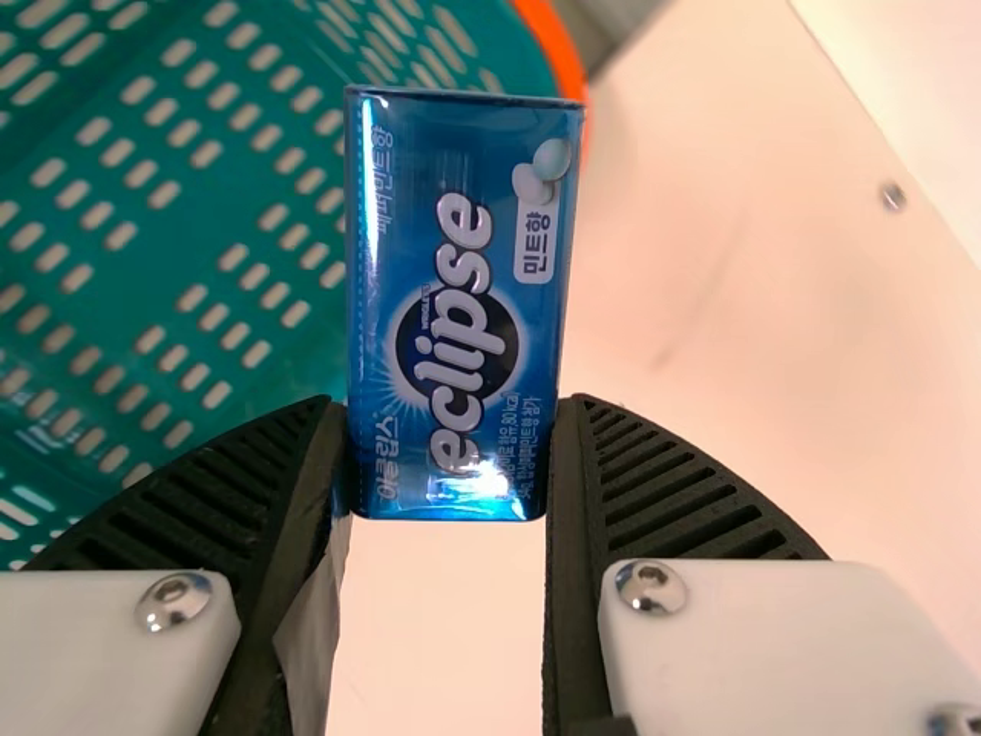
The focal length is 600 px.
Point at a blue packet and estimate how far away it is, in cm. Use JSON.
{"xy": [462, 183], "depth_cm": 9.7}
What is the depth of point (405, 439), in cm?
11.1
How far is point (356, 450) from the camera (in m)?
0.112
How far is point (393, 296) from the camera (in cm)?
10.3
